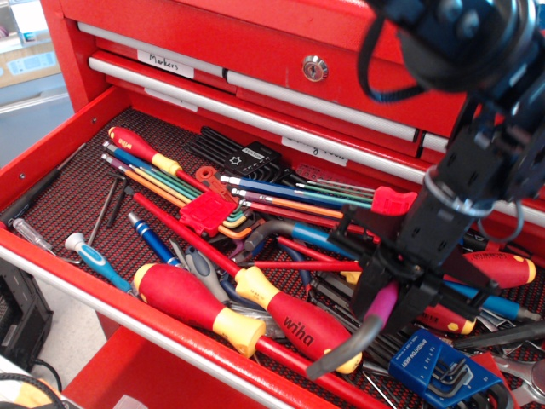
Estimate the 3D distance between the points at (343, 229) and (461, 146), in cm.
8.8
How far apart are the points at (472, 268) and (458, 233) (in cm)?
3.7
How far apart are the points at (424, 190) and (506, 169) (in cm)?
5.5
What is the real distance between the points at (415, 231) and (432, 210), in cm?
1.7
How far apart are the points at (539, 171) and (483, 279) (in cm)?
7.4
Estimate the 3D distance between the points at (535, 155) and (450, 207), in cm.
4.6
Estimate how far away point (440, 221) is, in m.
0.284
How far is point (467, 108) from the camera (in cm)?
26.7
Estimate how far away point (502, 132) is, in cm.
27.1
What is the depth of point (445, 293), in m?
0.311
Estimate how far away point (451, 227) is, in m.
0.283
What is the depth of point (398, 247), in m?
0.301
